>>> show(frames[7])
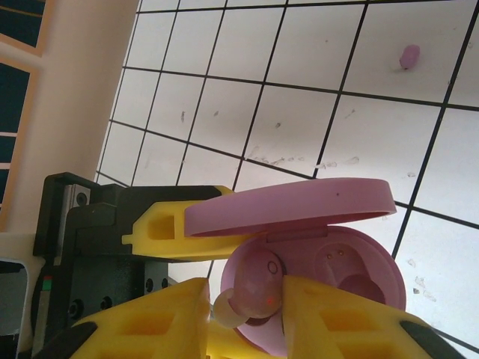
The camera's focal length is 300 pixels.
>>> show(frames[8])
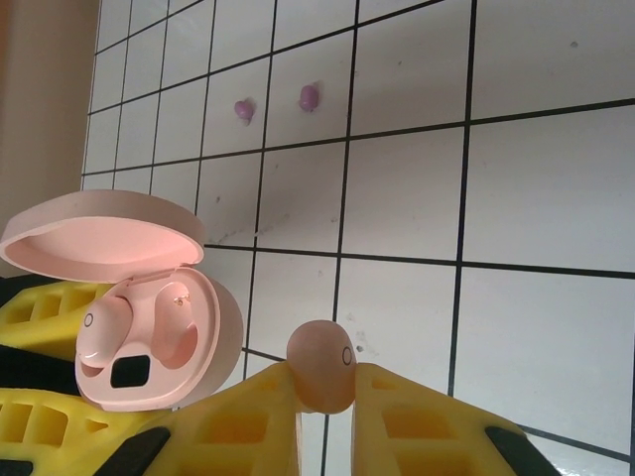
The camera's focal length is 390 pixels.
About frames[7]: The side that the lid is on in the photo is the right.
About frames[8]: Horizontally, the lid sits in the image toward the left.
